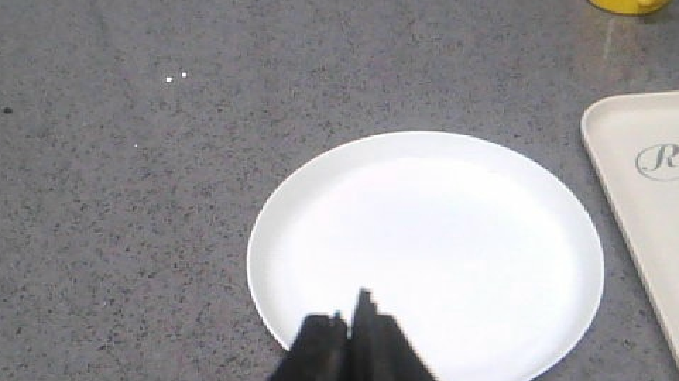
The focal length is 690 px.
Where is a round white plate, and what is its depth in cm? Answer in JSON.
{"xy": [469, 243], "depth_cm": 39.3}
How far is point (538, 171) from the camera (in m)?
0.403
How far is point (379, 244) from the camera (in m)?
0.395
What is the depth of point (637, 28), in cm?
53.0
